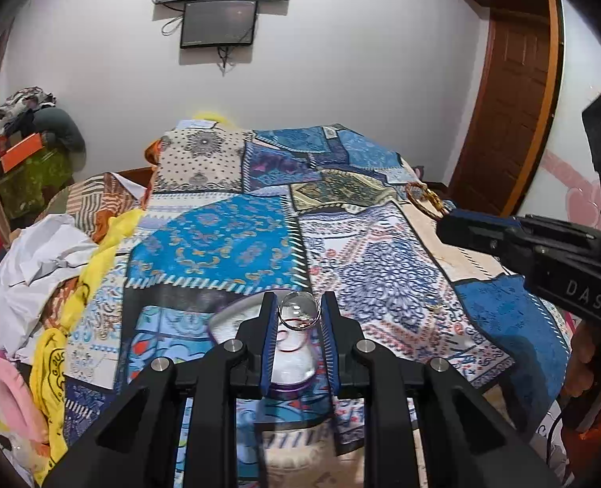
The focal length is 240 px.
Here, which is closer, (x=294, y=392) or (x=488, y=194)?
(x=294, y=392)

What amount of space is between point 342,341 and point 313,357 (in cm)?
11.3

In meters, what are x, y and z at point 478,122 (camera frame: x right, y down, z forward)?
(1.517, -1.023, 1.467)

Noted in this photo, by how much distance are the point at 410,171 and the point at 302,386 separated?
772 millimetres

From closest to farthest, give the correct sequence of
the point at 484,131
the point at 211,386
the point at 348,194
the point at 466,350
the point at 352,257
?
the point at 211,386
the point at 466,350
the point at 352,257
the point at 348,194
the point at 484,131

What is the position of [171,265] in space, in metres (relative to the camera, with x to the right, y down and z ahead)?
(-0.149, 0.025, 0.253)

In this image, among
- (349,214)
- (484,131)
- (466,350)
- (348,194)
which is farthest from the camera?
(484,131)

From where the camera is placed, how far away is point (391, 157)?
0.762m

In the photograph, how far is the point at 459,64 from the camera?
125.8 centimetres

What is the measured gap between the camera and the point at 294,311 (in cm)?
12.8

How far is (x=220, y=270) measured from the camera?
0.895ft

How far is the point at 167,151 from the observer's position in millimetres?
520

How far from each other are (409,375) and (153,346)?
0.224 metres

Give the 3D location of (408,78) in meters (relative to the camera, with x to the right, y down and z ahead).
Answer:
(0.772, -1.180, 1.318)

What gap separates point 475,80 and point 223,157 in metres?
2.237

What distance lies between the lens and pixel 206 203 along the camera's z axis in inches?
19.82

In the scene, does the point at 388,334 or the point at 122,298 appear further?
the point at 122,298

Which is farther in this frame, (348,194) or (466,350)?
(348,194)

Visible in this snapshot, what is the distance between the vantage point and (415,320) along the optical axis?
207 millimetres

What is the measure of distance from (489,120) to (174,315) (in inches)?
89.85

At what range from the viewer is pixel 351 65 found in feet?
3.941

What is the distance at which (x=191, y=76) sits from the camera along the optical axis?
1.021 m

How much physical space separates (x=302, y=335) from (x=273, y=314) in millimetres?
110
